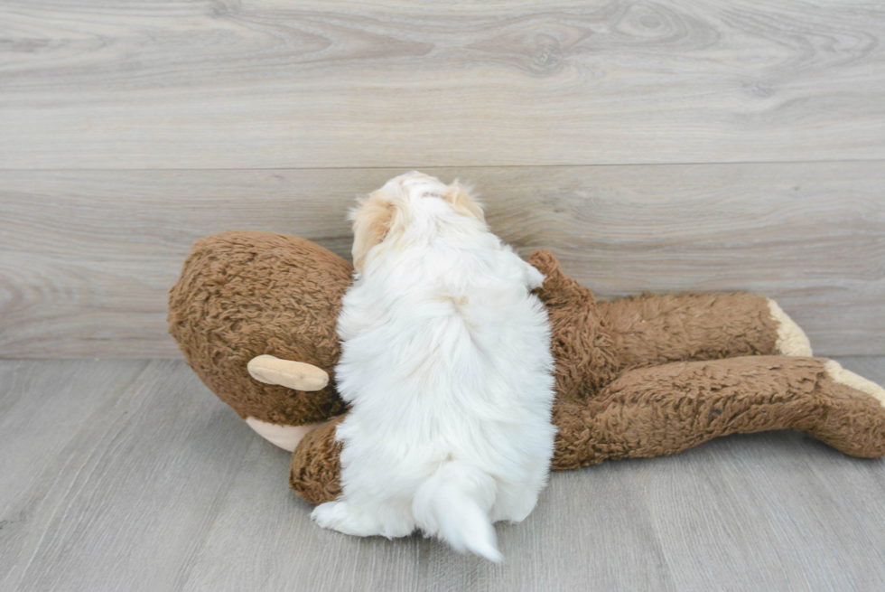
Planning a pinch grasp on the white puppy seen at (439, 373): how wide is it? Roughly is fine.
Just about 152 mm.

From the image, estimate how long the white puppy seen at (439, 373) really is. Roughly is fine.
Approximately 260 mm.

How far from the camera would you say the white puppy seen at (439, 373) is? Roughly is fine.
It's 527 mm away.

